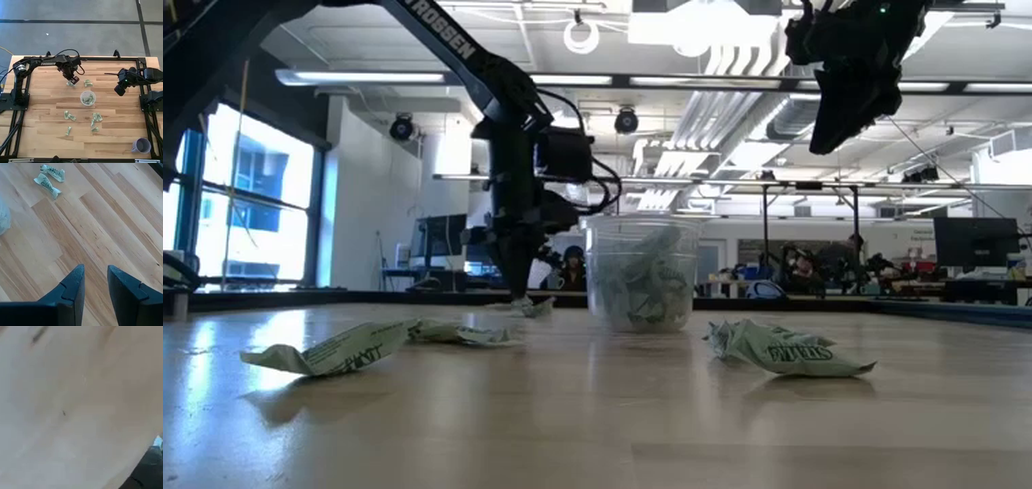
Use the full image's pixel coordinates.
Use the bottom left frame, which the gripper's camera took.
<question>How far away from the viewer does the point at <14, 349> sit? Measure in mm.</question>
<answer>Approx. 120 mm</answer>
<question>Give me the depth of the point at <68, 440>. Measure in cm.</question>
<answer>Approx. 12.7 cm</answer>
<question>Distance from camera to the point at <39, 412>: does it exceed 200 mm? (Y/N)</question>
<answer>N</answer>
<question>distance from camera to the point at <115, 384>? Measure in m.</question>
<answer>Approx. 0.116 m</answer>
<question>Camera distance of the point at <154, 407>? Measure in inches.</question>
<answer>Approx. 4.6 in</answer>
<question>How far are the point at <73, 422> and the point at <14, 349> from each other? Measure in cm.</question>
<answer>Approx. 4.3 cm</answer>
